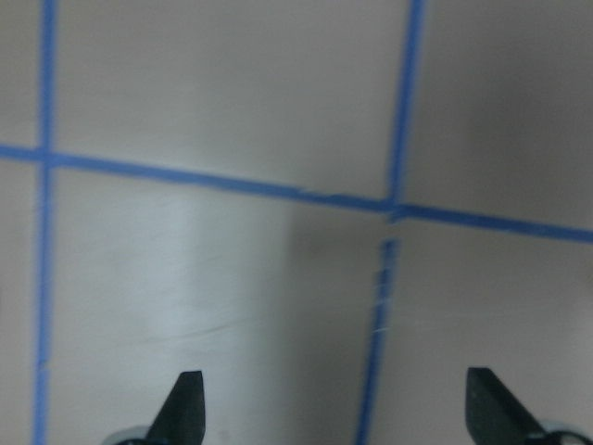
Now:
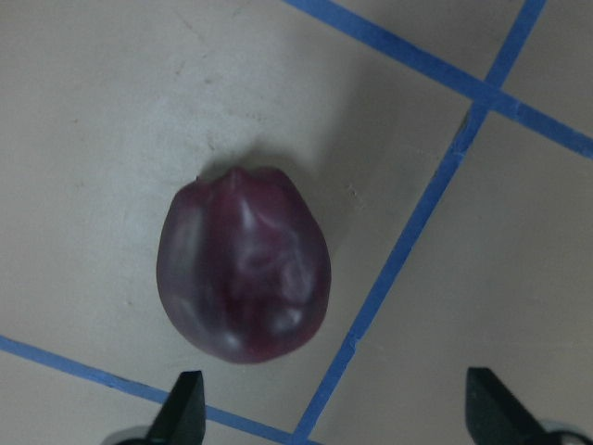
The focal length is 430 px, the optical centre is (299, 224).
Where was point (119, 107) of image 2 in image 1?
out of view
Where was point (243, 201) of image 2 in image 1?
out of view
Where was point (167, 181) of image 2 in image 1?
out of view
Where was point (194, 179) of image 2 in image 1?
out of view
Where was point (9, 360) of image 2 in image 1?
out of view
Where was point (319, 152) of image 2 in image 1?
out of view
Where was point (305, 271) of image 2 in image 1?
out of view
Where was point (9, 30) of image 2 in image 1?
out of view
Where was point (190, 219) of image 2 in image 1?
out of view
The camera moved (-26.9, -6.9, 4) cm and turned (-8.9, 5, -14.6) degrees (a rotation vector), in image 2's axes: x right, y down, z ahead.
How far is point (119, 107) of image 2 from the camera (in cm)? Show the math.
Match in image 1: out of view, so can't triangulate
Estimated depth ≈ 21.3 cm
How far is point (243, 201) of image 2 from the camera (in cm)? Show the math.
Match in image 1: out of view, so can't triangulate
Estimated depth ≈ 17.7 cm
